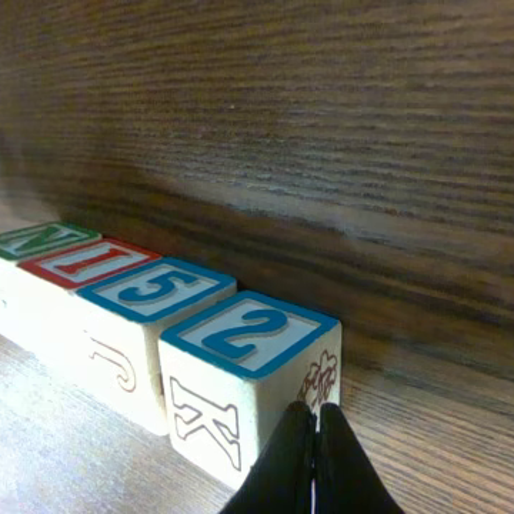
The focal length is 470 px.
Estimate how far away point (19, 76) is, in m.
0.155
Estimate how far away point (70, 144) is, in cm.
15.0
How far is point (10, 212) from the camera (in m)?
0.189
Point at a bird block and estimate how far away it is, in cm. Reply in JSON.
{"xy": [250, 356], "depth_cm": 9.0}
